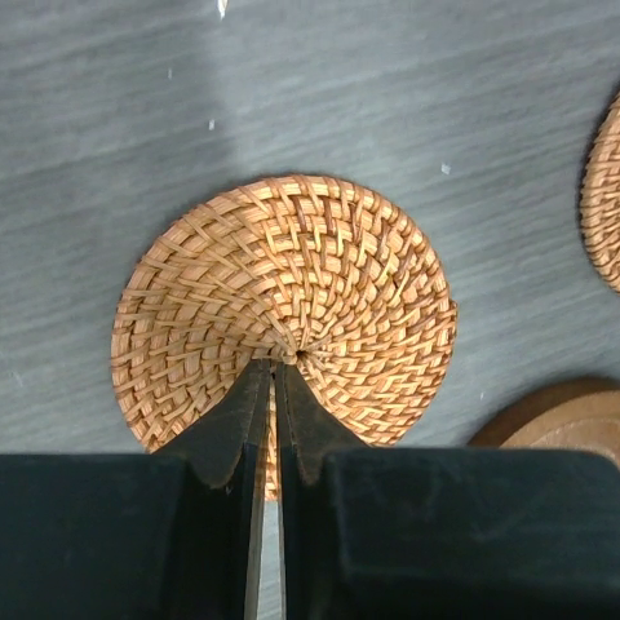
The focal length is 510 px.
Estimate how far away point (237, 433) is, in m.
0.09
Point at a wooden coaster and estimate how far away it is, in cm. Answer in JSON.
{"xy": [605, 419], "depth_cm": 19.0}
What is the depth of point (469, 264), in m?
0.16
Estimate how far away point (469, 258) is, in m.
0.16
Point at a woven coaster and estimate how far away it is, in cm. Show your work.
Pixel: (306, 271)
Endpoints: (117, 315), (455, 308)
Size in the image = sqrt((455 - 117)**2 + (315 - 308)**2) = 338 px
Physical size ~ 10.3 cm
Depth = focal length * physical size / size in the image = 510 * 10.3 / 338 = 15.5 cm
